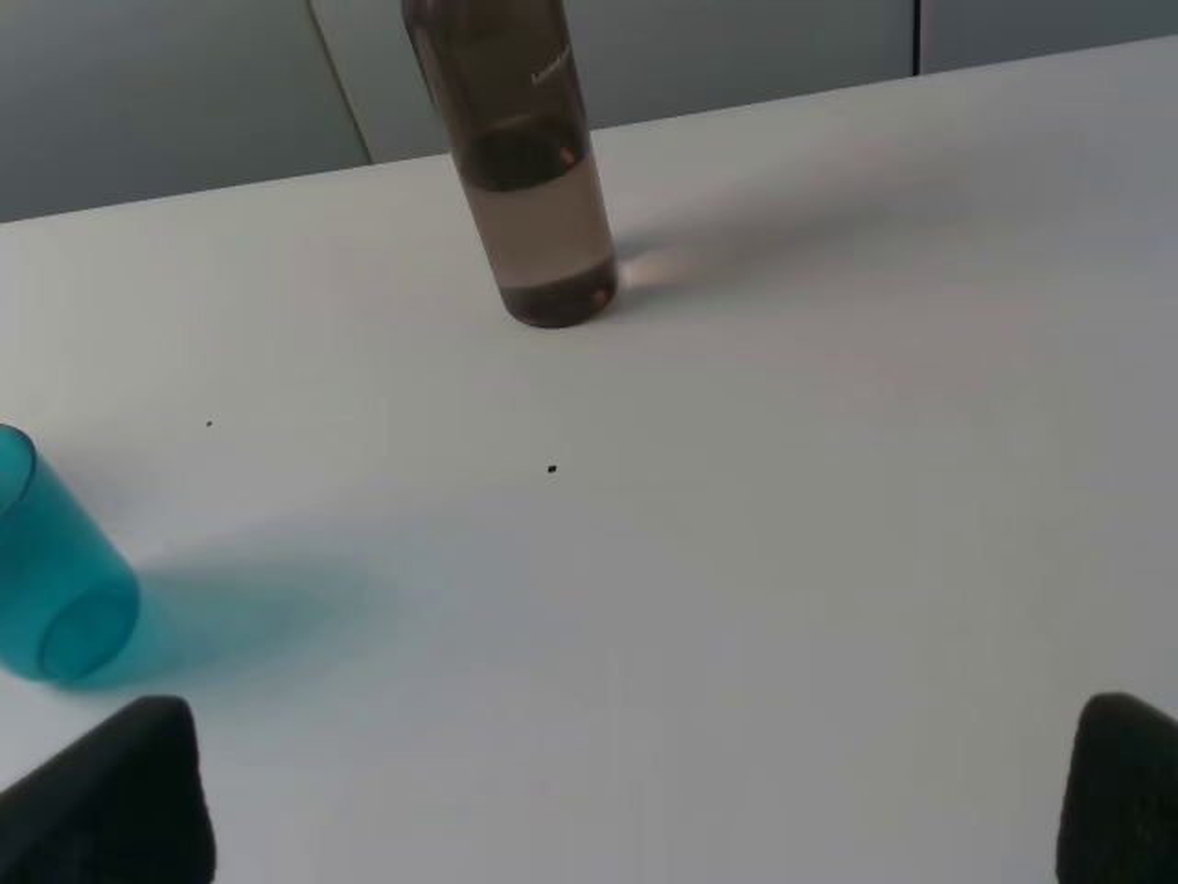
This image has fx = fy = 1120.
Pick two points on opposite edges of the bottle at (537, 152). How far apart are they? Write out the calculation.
Actual size ≈ 6.3 cm
Edge pixels: (458, 169), (589, 141)
Size in the image = √((589 - 458)² + (169 - 141)²) = 134 px
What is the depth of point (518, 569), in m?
0.476
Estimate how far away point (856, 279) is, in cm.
56.1
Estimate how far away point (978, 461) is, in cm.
47.4
